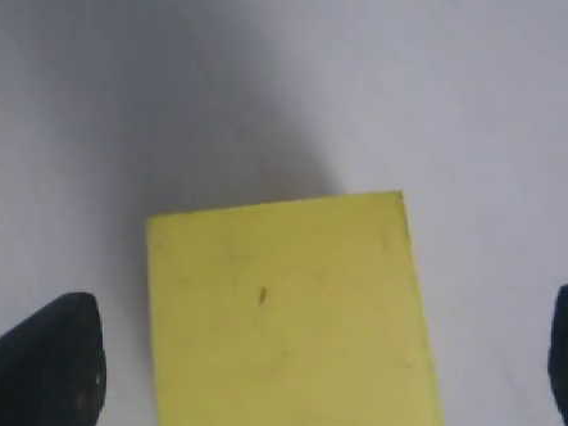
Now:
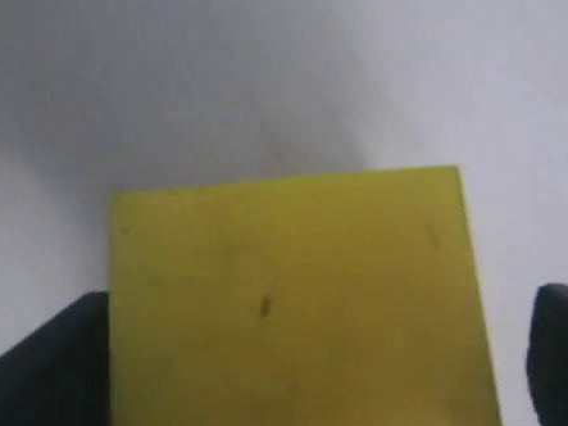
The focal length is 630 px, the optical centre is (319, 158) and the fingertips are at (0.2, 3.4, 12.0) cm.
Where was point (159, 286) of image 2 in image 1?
[185, 285]
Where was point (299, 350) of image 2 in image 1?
[287, 327]
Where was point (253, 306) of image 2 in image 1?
[253, 296]
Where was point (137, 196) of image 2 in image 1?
[164, 219]
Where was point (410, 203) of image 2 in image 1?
[366, 220]
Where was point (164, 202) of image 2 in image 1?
[186, 223]
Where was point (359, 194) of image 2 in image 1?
[328, 214]
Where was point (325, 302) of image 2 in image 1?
[305, 292]
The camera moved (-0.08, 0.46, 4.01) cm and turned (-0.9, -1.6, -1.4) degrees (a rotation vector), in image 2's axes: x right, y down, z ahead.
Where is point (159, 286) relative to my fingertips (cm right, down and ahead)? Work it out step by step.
Same point in image 1: (185, 285)
Lens distortion: small
Without the rotation = (185, 285) rotated by (0.9, 1.6, 1.4) degrees = (201, 271)
Disparity in x = 201 − 159 = 42 px
Pixels from centre = 201 − 319 = -118 px
Depth = (focal length × move right − pixels from centre × move ahead) ÷ disparity = (630 × (-0.08) − (-118) × 4.01) ÷ 42 = (-50.4 − (-473.18)) ÷ 42 = 422.78 ÷ 42 = 10.1 cm
Right of the camera = (x − centre x) × depth ÷ focal length = (159 − 319) × 10.1 ÷ 630 = -2.6 cm
Down from the camera = (y − centre y) × depth ÷ focal length = (286 − 158) × 10.1 ÷ 630 = 2.1 cm
Offset = (right, down, depth) − fingertips = (-2.6, 2.1, 10.1) − (0.2, 3.4, 12.0) = (-2.8, -1.3, -1.9) cm
Would the fingertips close on that exact spot? no
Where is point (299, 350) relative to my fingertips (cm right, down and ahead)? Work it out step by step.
Same point in image 1: (287, 327)
Lens distortion: small
Without the rotation = (287, 327) rotated by (0.9, 1.6, 1.4) degrees = (301, 316)
Disparity in y = 316 − 350 = -34 px
Pixels from centre = 316 − 158 = 158 px
Depth = (focal length × move down − pixels from centre × move ahead) ÷ disparity = (630 × 0.46 − 158 × 4.01) ÷ (-34) = (289.8 − 633.58) ÷ (-34) = -343.78 ÷ (-34) = 10.1 cm
Right of the camera = (x − centre x) × depth ÷ focal length = (299 − 319) × 10.1 ÷ 630 = -0.3 cm
Down from the camera = (y − centre y) × depth ÷ focal length = (350 − 158) × 10.1 ÷ 630 = 3.1 cm
Offset = (right, down, depth) − fingertips = (-0.3, 3.1, 10.1) − (0.2, 3.4, 12.0) = (-0.5, -0.3, -1.9) cm
Would the fingertips close on that exact spot? yes
